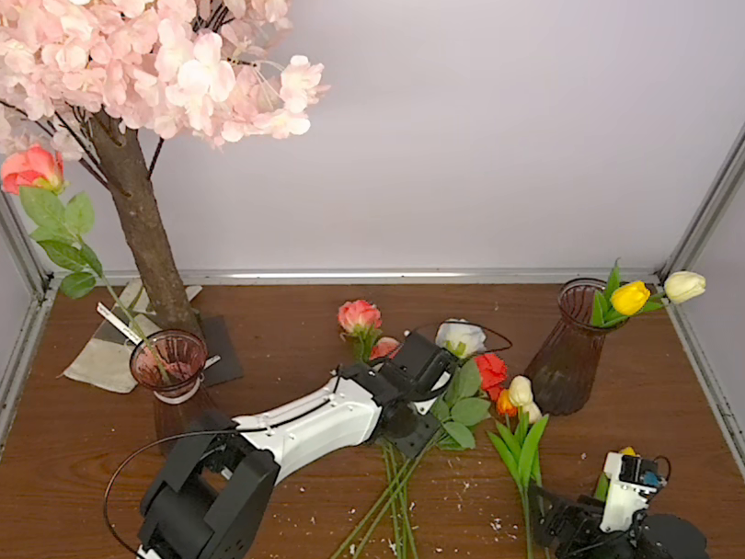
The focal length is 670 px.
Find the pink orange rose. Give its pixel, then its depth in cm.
(60, 222), 78.7 cm
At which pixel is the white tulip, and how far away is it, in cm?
(682, 286), 82.1 cm
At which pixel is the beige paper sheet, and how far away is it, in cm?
(100, 359), 112.0 cm
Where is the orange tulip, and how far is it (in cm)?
(505, 402), 101.6 cm
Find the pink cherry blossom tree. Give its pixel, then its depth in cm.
(112, 23), 52.5 cm
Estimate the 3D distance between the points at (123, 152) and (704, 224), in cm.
95.4
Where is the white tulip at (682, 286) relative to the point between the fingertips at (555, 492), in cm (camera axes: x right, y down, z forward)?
14.4, -26.2, -3.7
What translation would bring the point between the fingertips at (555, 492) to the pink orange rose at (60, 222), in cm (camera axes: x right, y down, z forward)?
-60.9, -33.6, -7.1
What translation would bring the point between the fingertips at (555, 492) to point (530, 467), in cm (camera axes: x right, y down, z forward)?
-0.1, -1.3, 9.6
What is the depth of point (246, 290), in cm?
124.2
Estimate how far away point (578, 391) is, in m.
1.000
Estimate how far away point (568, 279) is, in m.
0.928
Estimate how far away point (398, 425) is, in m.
0.767
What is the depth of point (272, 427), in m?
0.614
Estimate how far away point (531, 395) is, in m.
1.004
